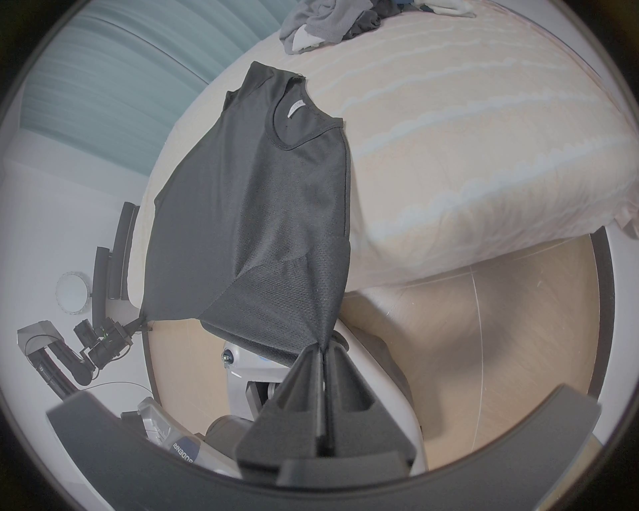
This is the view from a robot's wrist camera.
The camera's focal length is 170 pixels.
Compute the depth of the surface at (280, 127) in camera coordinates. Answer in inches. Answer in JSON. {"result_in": 7.8}
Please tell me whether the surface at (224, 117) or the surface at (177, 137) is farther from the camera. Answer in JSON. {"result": "surface at (177, 137)"}
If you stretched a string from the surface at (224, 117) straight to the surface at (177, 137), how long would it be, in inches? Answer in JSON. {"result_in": 27.9}
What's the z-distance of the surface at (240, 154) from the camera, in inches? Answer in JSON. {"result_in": 9.5}
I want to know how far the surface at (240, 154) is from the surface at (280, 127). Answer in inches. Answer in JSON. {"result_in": 3.4}
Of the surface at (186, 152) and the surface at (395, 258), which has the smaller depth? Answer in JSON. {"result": "surface at (395, 258)"}
